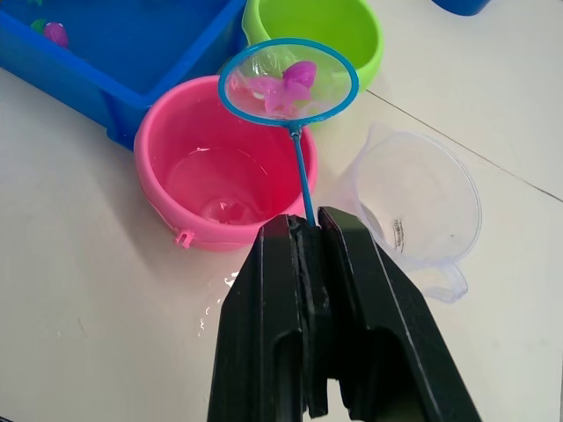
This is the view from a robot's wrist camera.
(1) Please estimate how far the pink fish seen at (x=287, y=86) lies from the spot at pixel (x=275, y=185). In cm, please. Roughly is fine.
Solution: 11 cm.
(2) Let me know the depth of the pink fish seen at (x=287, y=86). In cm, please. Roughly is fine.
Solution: 19 cm.
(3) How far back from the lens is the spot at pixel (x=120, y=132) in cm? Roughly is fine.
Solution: 28 cm.
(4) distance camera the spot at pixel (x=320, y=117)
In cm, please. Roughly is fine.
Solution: 18 cm.
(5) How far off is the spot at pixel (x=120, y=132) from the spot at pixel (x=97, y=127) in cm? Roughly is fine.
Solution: 4 cm.
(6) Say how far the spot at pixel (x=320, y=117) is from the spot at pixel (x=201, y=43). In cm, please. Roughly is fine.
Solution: 13 cm.
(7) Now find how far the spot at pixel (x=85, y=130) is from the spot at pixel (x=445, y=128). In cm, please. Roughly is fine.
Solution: 39 cm.
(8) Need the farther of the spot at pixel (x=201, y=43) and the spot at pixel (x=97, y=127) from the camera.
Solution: The spot at pixel (x=97, y=127).
